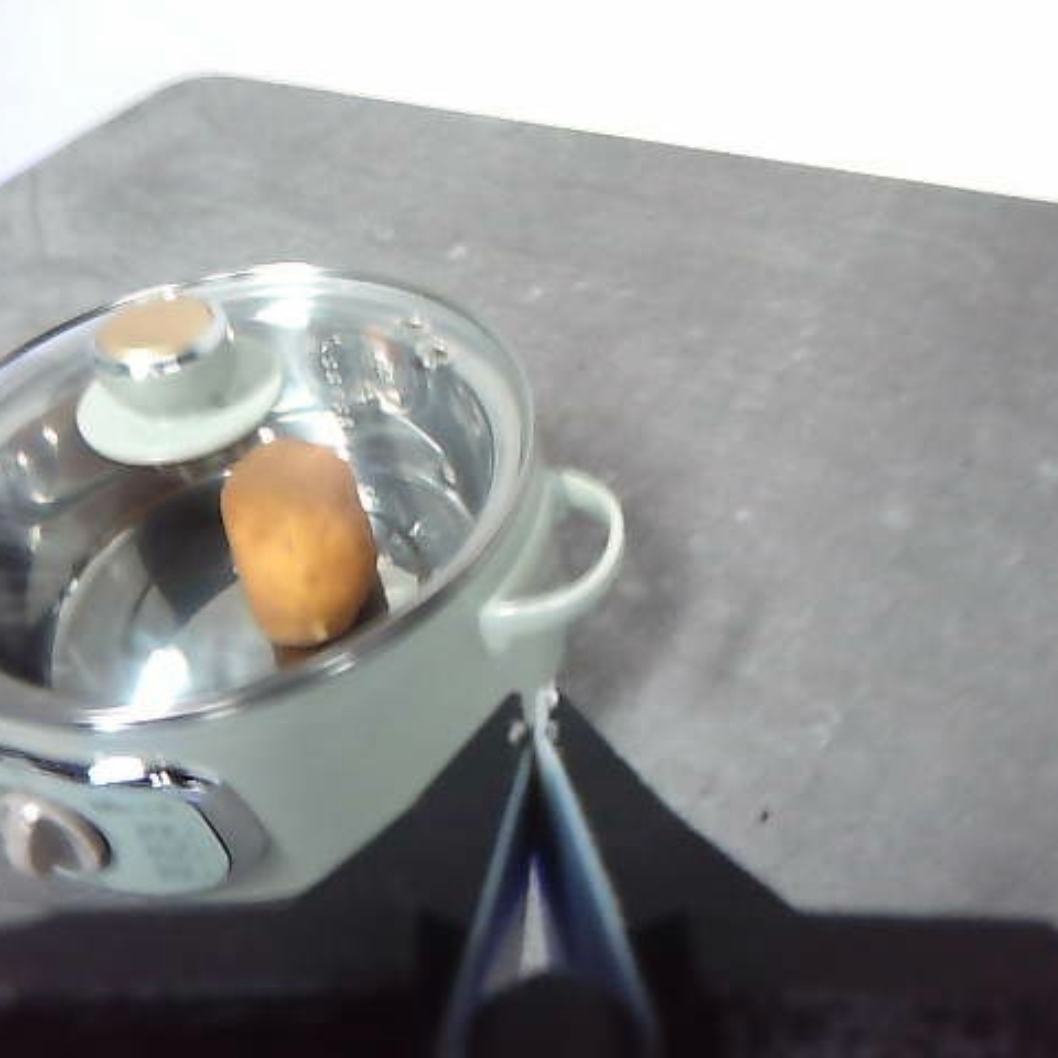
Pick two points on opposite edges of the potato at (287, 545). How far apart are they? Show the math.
True size ≈ 5.4 cm
Edges: (234, 564), (367, 517)
Apparent size = √((367 − 234)² + (564 − 517)²) = 141 px
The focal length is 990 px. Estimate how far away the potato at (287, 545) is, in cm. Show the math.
Depth = focal length × true size ÷ apparent size = 990 × 5.4 ÷ 141 = 37.9 cm
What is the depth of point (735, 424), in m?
0.563
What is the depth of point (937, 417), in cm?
55.2
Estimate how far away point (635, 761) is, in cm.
42.0
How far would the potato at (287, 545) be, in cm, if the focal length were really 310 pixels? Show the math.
Depth = focal length × true size ÷ apparent size = 310 × 5.4 ÷ 141 = 11.9 cm
